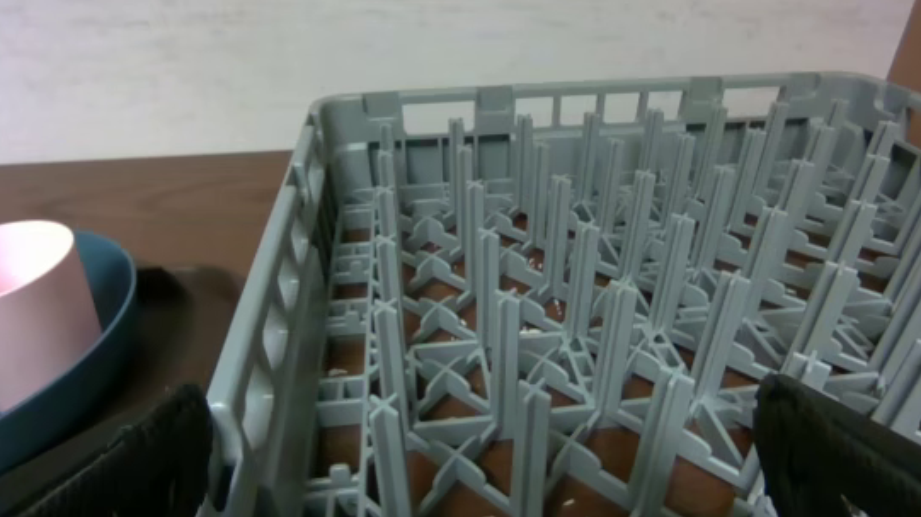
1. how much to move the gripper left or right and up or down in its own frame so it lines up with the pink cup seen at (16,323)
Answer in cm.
left by 21.1 cm and down by 7.6 cm
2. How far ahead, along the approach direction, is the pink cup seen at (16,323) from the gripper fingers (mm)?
138 mm
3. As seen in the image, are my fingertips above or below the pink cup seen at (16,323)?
below
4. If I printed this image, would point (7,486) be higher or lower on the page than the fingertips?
lower
